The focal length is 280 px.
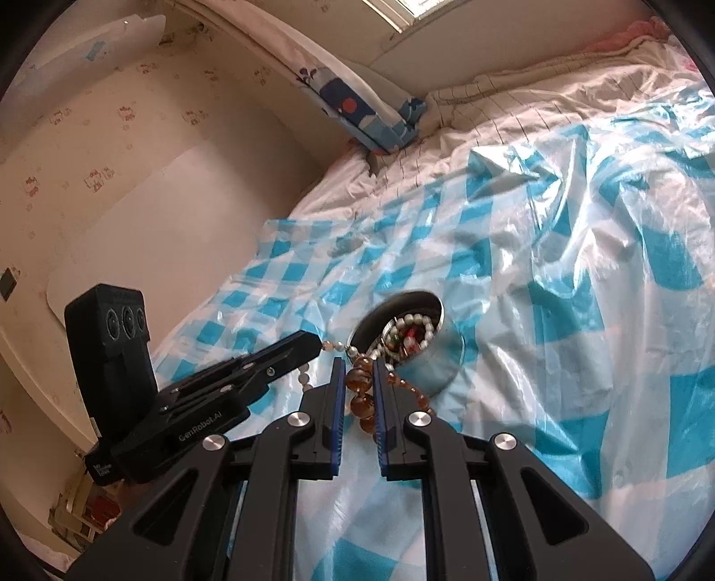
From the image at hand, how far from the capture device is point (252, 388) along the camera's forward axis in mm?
136

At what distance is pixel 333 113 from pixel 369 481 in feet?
3.467

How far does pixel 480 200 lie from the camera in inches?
15.08

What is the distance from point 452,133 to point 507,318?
2.304 ft

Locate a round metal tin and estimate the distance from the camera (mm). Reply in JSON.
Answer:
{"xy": [436, 358], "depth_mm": 206}

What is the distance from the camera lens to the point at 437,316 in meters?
0.239

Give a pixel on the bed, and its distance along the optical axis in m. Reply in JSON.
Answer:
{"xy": [514, 246], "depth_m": 0.261}

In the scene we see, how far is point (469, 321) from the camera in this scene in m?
0.246

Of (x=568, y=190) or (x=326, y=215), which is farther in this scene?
(x=326, y=215)

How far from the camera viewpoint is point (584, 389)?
120 millimetres

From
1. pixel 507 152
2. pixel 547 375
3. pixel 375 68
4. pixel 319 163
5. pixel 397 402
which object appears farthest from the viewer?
pixel 319 163

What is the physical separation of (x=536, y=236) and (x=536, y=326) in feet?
0.395

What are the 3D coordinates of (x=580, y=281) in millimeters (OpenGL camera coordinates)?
(169, 14, -160)

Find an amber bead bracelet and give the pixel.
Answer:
[362, 402]

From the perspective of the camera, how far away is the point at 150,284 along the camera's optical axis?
2.427 feet

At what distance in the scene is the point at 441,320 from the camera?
0.210 metres

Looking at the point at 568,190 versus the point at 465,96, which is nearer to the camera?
the point at 568,190

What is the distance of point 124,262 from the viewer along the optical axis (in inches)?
26.74

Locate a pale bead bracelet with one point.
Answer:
[304,378]

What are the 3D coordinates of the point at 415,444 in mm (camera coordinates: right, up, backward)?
(16, -41, -71)

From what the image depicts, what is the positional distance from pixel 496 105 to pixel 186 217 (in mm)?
1107
